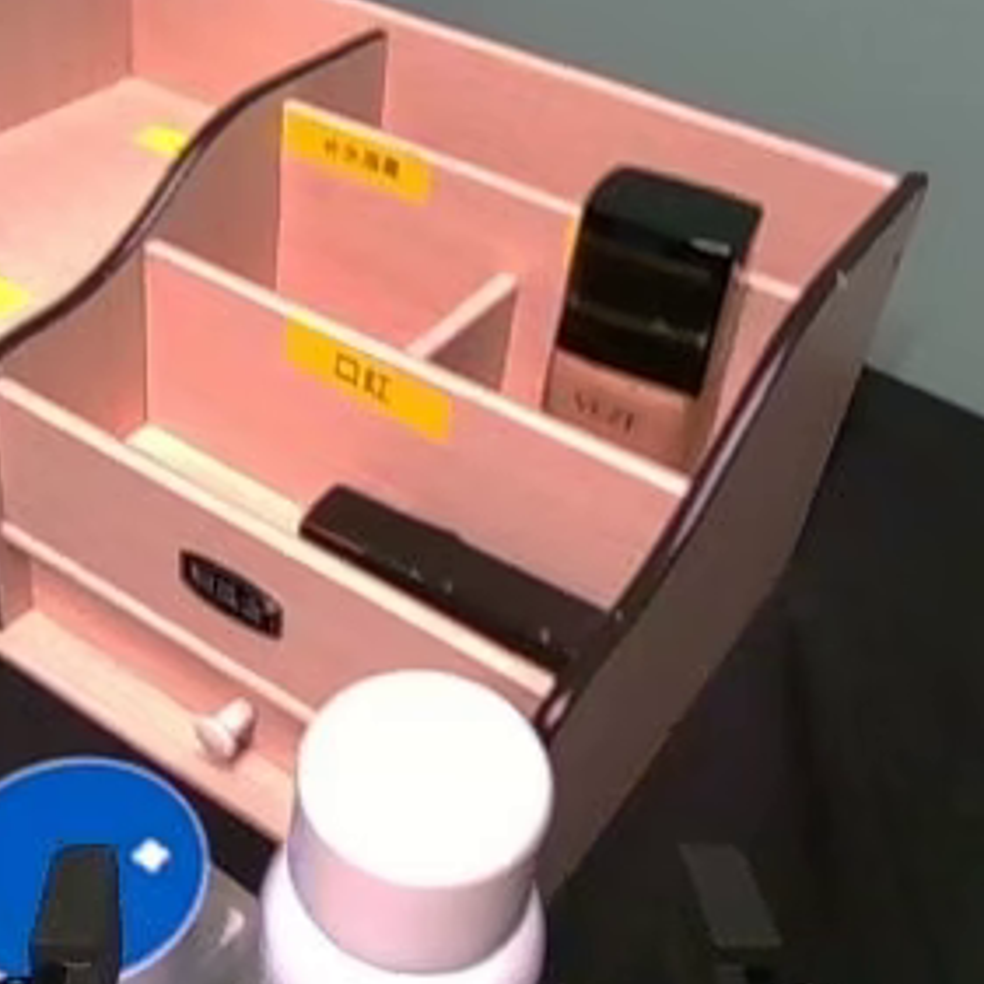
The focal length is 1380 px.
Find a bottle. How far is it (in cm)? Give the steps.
Position in the image: (400, 922)
Edges: (259, 922), (542, 940)
Size in the image = √((542 - 259)² + (940 - 922)²) = 284 px
Physical size ≈ 4.1 cm
Depth = focal length × physical size / size in the image = 1380 × 4.1 / 284 = 19.9 cm
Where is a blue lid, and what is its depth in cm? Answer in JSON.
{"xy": [82, 800], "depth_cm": 28.8}
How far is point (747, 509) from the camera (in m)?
0.333
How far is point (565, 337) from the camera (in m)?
0.332
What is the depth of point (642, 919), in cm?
33.6
